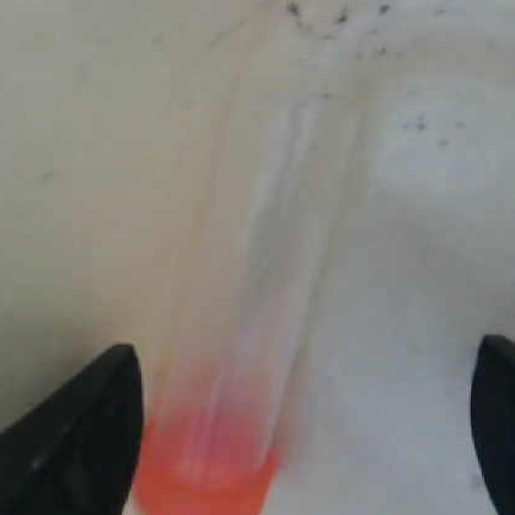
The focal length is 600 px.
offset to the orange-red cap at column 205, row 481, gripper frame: Left 2cm, then down 3cm, then forward 1cm.
